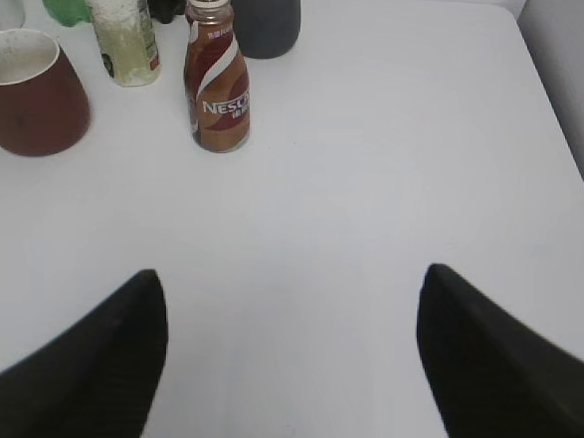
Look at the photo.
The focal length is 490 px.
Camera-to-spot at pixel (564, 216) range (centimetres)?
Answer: Depth: 43.2cm.
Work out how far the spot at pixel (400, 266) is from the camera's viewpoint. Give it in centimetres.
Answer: Looks like 39.4cm.
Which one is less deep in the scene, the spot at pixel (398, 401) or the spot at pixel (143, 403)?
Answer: That would be the spot at pixel (143, 403).
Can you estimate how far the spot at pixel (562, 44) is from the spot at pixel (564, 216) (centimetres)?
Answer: About 24.2cm apart.
